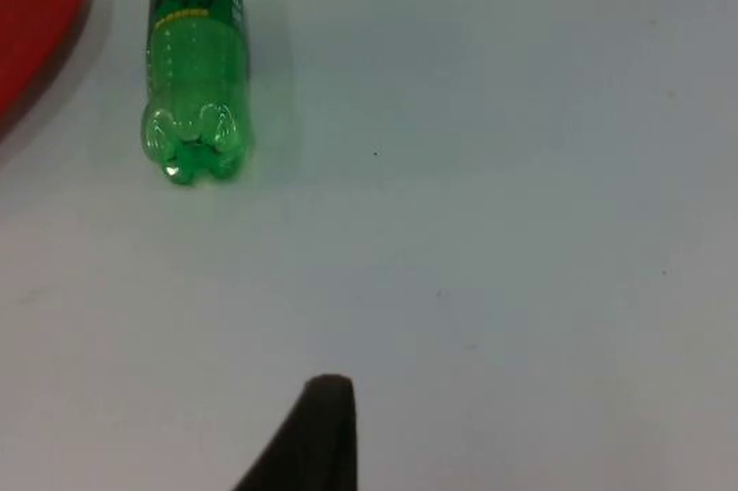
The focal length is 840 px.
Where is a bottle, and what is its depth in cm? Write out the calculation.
Pixel: (195, 122)
Endpoints: (147, 49), (247, 49)
Span in the image = 247 - 147 = 100 px
Actual span: about 6.1 cm
Depth = focal length * actual span / span in the image = 840 * 6.1 / 100 = 51.2 cm
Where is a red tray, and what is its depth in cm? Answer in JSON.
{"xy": [14, 4], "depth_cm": 63.4}
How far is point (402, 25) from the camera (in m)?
0.61
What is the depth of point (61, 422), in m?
0.42
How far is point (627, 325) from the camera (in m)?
0.44
